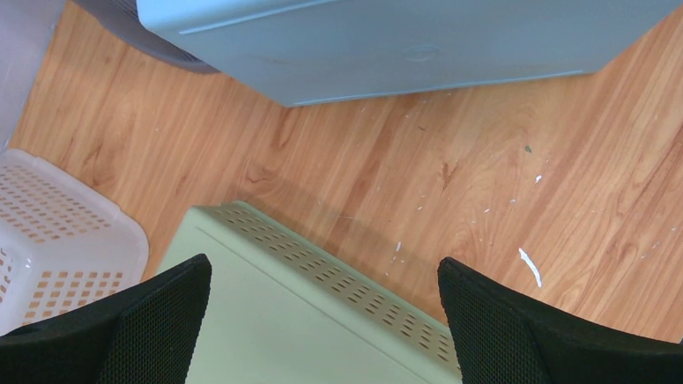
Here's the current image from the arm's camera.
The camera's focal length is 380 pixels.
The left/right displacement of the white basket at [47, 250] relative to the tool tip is 10.0 in left.
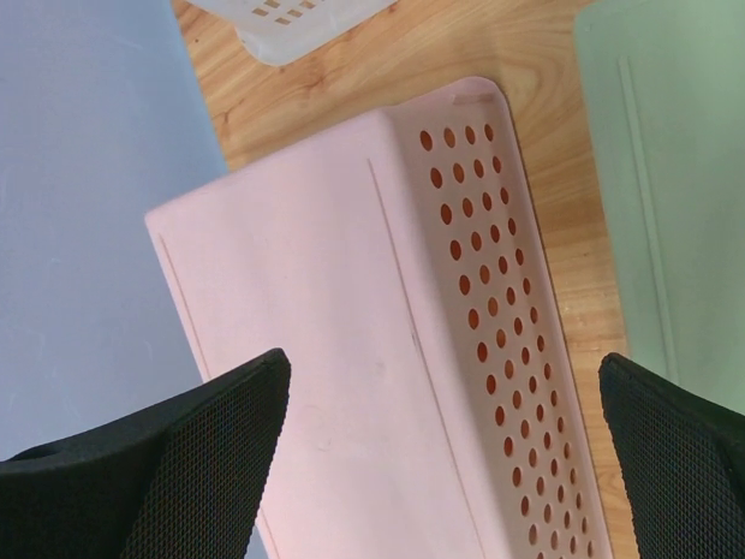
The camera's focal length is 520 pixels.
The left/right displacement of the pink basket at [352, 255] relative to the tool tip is 1.5 in left.
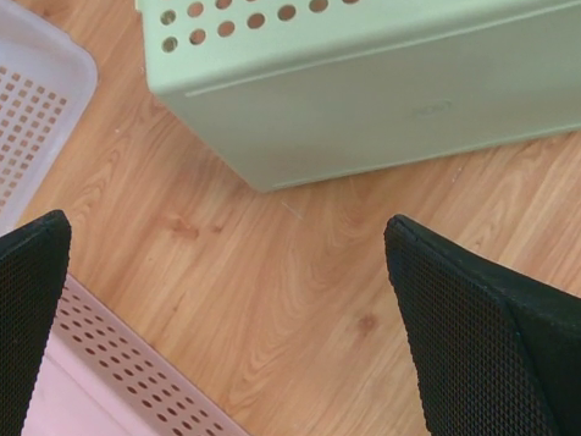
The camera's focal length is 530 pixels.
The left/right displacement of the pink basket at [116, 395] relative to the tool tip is 3.0 in left.
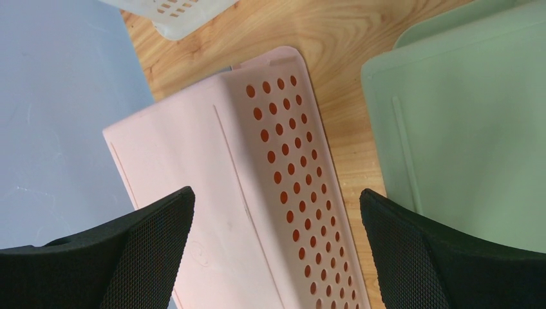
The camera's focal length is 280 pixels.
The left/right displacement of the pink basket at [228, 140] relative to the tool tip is 1.2 in left.
